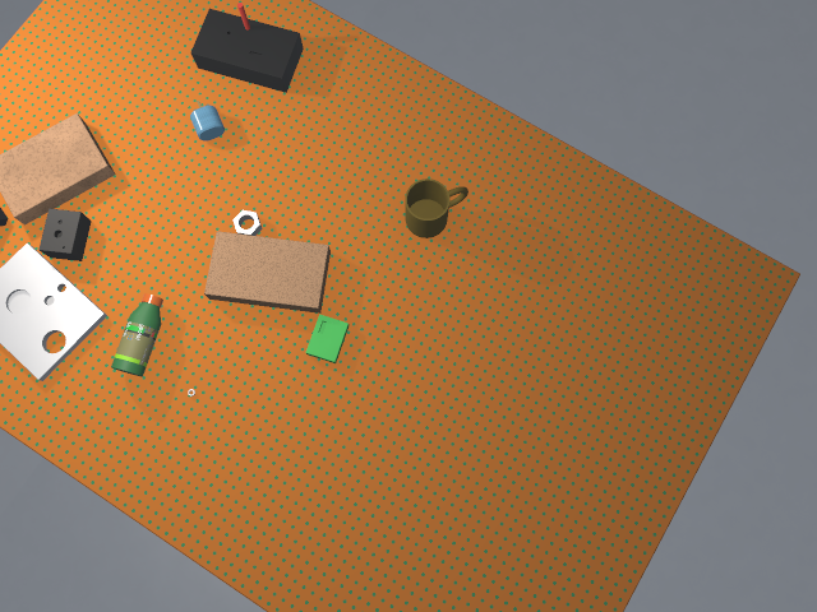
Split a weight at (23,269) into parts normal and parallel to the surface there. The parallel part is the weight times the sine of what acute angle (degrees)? 0°
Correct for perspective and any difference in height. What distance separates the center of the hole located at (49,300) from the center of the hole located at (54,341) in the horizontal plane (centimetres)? 7 centimeters
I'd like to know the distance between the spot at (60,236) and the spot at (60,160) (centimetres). 13 centimeters
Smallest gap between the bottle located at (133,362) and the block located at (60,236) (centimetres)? 13 centimeters
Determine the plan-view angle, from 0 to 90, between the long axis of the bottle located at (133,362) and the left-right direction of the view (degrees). 75°
